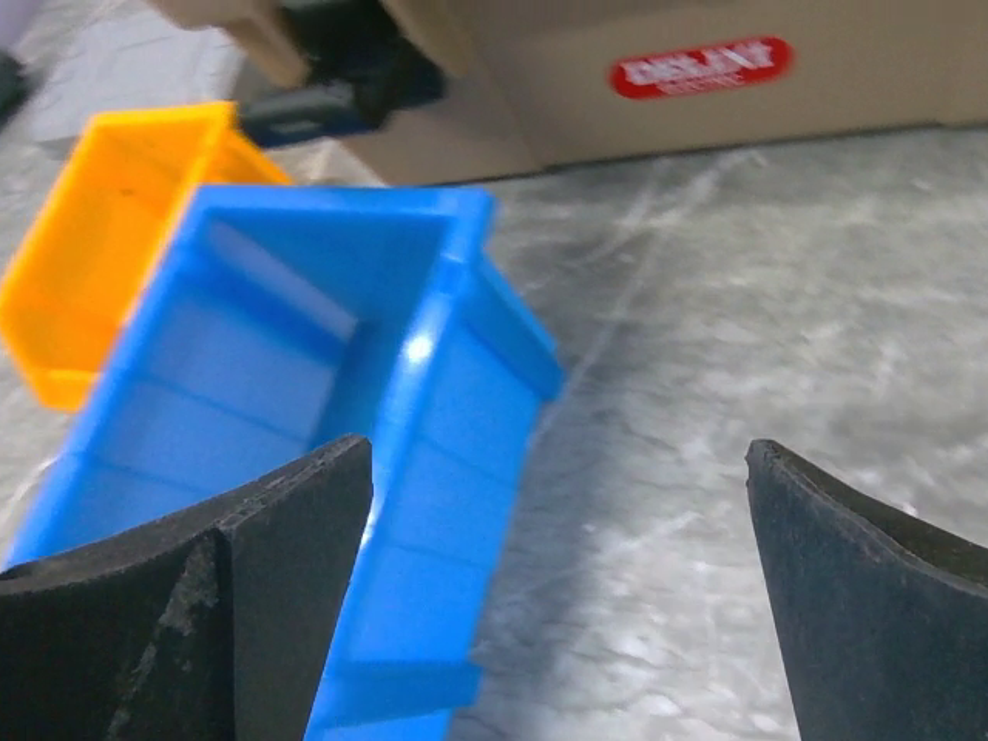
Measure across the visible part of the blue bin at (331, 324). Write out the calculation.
Physical span ~ 17.8 cm
Opposite edges: (129, 326), (507, 523)
Apparent span = sqrt((507 - 129)**2 + (523 - 326)**2) = 426 px
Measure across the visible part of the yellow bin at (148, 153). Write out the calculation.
Physical span ~ 19.0 cm
Opposite edges: (6, 349), (233, 105)
Apparent span = sqrt((233 - 6)**2 + (349 - 105)**2) = 333 px
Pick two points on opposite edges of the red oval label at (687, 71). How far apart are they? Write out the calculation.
Physical span ~ 7.9 cm
Opposite edges: (611, 84), (794, 54)
Apparent span = sqrt((794 - 611)**2 + (84 - 54)**2) = 185 px
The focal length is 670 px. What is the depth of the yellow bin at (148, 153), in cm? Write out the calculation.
Depth = focal length * physical span / apparent span = 670 * 19.0 / 333 = 38.2 cm
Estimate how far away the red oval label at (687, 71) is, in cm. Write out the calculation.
Depth = focal length * physical span / apparent span = 670 * 7.9 / 185 = 28.6 cm
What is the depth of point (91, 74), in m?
0.51
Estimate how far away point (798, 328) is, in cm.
30.1
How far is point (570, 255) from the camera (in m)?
0.36
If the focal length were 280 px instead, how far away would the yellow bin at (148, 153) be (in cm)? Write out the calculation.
Depth = focal length * physical span / apparent span = 280 * 19.0 / 333 = 16.0 cm
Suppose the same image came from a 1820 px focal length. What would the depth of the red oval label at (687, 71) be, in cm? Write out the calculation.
Depth = focal length * physical span / apparent span = 1820 * 7.9 / 185 = 77.7 cm
